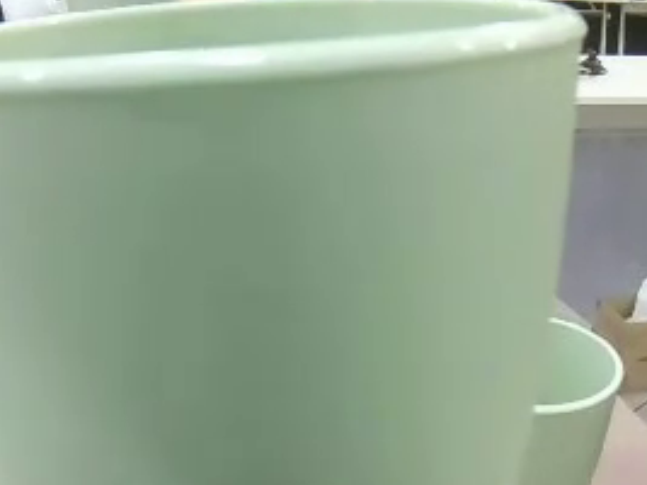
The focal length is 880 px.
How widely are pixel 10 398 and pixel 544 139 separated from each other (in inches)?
2.22

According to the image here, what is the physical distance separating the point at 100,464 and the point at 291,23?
0.078 metres

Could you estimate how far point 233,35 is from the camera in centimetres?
13.5

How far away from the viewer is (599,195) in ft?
13.718

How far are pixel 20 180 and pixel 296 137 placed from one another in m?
0.023

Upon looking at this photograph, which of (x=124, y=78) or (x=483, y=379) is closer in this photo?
(x=124, y=78)

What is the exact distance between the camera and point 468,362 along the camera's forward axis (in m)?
0.082

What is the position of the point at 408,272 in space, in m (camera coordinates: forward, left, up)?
(0.074, -0.007, -0.003)

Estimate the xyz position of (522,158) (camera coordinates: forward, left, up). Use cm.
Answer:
(7.7, -1.8, 0.7)

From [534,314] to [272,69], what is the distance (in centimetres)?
4.0

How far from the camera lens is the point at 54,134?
6.5 cm

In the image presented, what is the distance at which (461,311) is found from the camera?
79mm

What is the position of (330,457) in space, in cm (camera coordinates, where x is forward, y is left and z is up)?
(7.9, -0.1, -2.0)

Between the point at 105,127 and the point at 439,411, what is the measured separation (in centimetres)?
4.1

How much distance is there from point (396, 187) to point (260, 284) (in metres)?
0.014

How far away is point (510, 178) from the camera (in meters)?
0.076

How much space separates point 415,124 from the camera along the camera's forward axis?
0.226 ft

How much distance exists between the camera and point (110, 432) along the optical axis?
77 millimetres

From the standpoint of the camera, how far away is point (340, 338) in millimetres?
74
